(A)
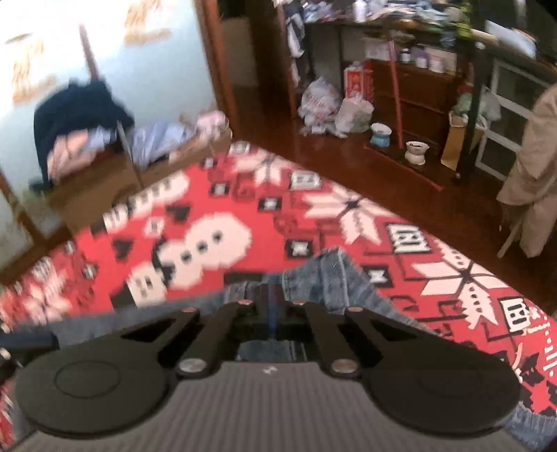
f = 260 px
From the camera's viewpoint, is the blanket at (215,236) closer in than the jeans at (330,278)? No.
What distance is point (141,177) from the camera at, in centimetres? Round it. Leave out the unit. 102
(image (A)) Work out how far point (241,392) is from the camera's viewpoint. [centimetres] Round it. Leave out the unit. 5
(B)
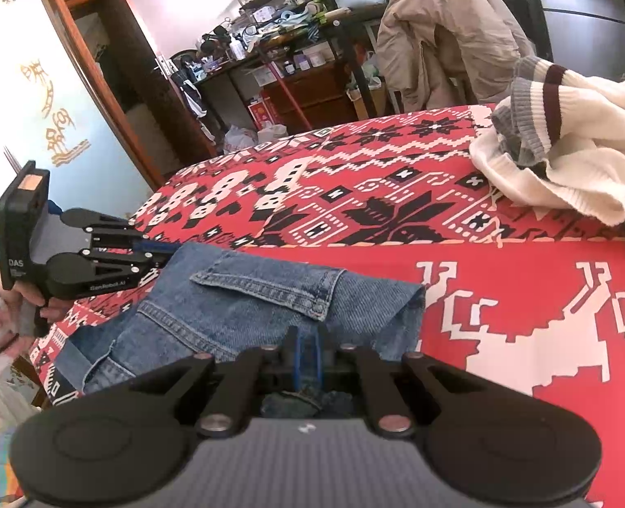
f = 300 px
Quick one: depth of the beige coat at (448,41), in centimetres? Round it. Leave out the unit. 70
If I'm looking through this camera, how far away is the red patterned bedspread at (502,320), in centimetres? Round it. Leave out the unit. 14
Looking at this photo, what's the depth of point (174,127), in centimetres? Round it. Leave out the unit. 245
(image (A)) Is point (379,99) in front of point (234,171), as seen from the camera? No.
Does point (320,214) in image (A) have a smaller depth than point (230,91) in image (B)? Yes.
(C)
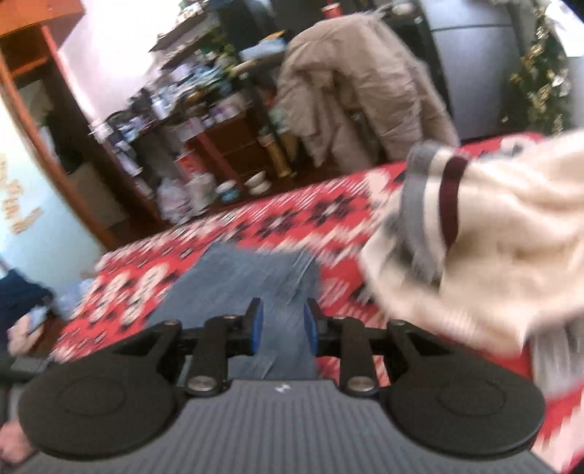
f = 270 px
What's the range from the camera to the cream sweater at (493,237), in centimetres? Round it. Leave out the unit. 13
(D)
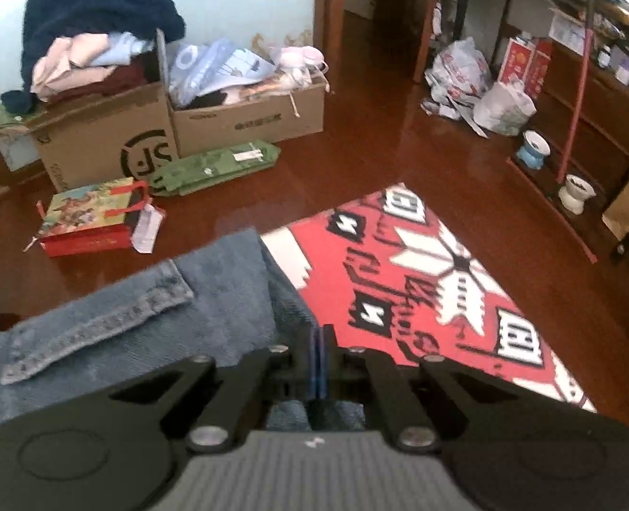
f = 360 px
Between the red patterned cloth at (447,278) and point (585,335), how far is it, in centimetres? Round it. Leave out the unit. 88
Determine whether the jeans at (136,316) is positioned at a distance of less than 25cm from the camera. Yes.
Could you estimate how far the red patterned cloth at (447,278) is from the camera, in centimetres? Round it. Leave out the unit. 22
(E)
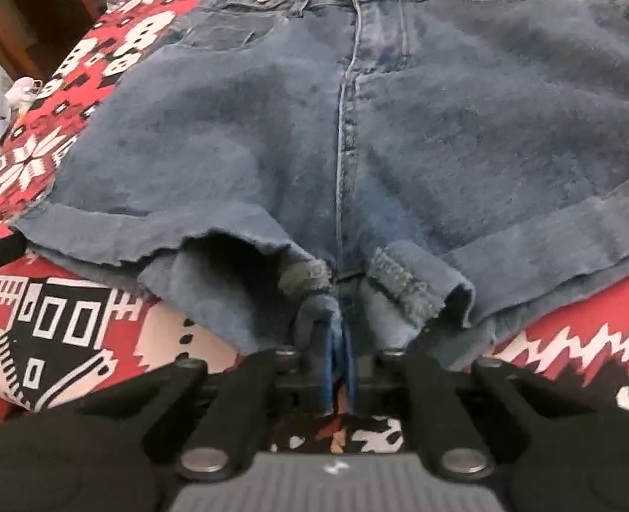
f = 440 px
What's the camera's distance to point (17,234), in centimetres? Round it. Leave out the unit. 27
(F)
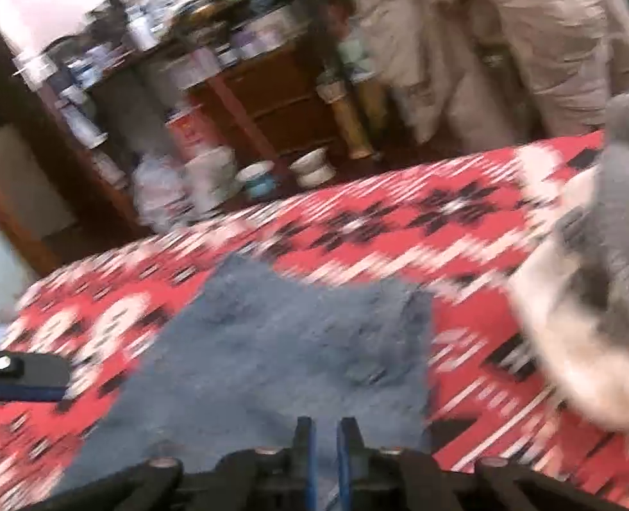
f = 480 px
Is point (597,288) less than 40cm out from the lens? Yes.
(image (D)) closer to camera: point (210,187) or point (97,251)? point (97,251)
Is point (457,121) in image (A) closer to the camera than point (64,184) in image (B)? Yes.
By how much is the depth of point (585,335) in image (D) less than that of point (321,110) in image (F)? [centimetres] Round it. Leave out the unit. 88
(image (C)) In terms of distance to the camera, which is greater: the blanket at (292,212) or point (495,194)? blanket at (292,212)
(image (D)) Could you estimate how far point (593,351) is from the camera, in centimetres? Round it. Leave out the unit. 72
